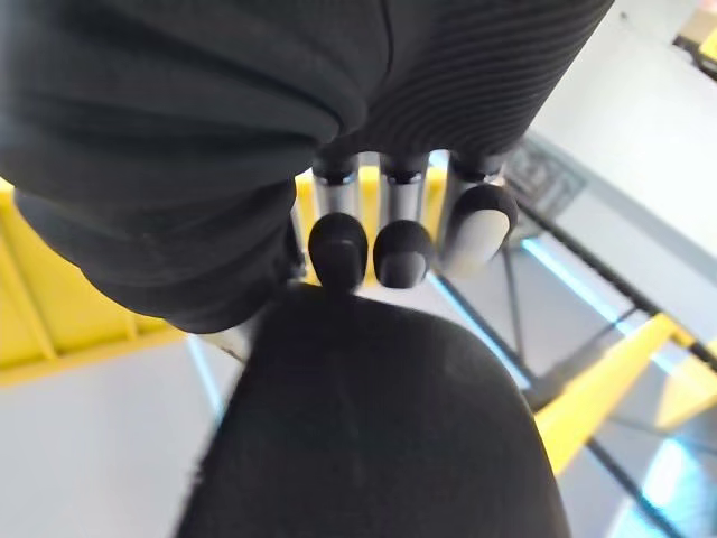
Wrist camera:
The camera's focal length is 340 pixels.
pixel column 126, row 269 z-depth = 0.074 meters
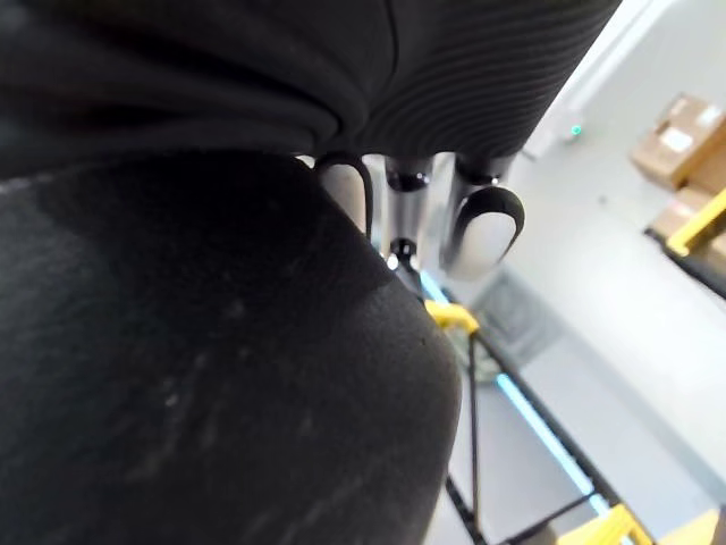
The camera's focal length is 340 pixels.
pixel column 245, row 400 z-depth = 0.046 meters
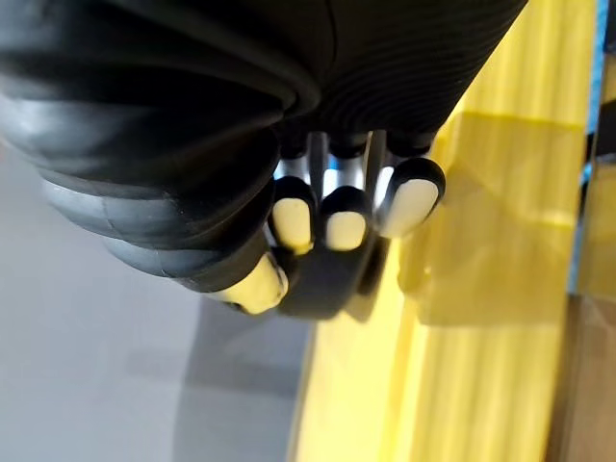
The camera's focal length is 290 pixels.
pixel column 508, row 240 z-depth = 0.153 meters
